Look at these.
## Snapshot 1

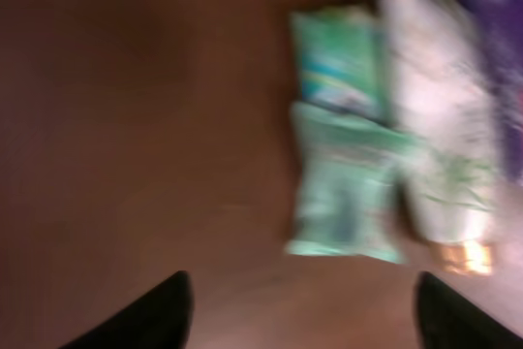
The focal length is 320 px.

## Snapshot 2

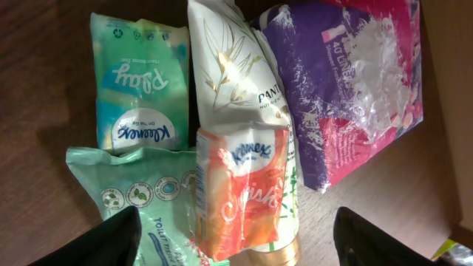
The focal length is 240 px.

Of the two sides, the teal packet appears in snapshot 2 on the left.
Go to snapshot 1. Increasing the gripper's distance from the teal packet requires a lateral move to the left.
